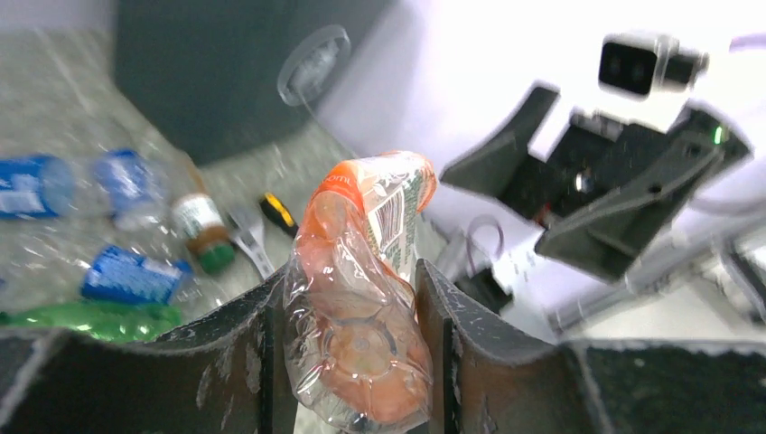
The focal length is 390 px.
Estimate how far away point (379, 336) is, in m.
0.105
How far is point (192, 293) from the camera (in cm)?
46.0
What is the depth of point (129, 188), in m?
0.442
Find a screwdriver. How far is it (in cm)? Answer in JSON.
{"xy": [277, 214], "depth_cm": 58.1}
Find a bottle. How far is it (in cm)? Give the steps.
Location: (198, 221)
Opposite edges: (173, 175), (223, 270)
Size in the image = sqrt((223 - 173)^2 + (270 - 175)^2) = 107 px
Physical size: about 13.6 cm
Depth = focal length * physical size / size in the image = 390 * 13.6 / 107 = 49.6 cm
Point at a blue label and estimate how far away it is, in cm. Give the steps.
Location: (128, 279)
Opposite edges: (133, 304), (140, 255)
Size in the image = sqrt((140 - 133)^2 + (304 - 255)^2) = 49 px
Physical size: about 4.9 cm
Depth = focal length * physical size / size in the image = 390 * 4.9 / 49 = 39.0 cm
